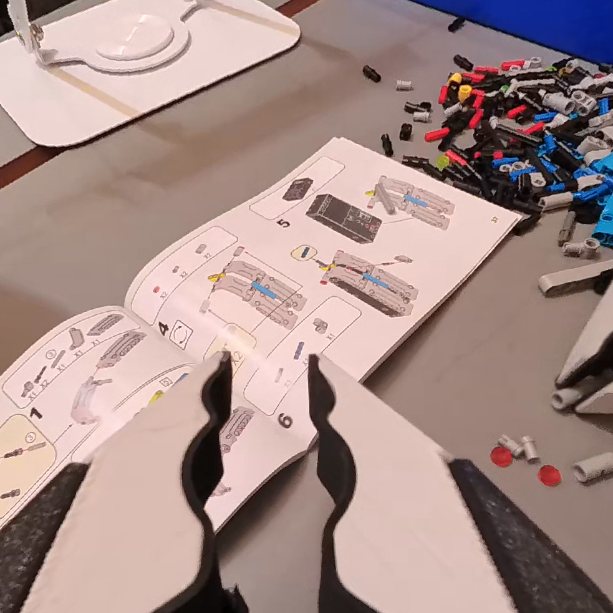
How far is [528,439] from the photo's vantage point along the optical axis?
210mm

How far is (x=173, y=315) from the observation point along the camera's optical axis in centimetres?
24.8

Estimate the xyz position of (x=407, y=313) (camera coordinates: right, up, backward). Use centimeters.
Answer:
(4.7, -0.7, -24.7)

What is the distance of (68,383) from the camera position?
21.4cm

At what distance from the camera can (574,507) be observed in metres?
0.194

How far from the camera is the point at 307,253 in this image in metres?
0.276

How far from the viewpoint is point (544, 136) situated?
339mm

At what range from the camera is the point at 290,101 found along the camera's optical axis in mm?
387

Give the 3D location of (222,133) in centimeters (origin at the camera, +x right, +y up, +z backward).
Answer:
(-5.9, 11.0, -36.6)

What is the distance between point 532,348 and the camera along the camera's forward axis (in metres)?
0.246

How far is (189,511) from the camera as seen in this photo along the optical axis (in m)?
0.076
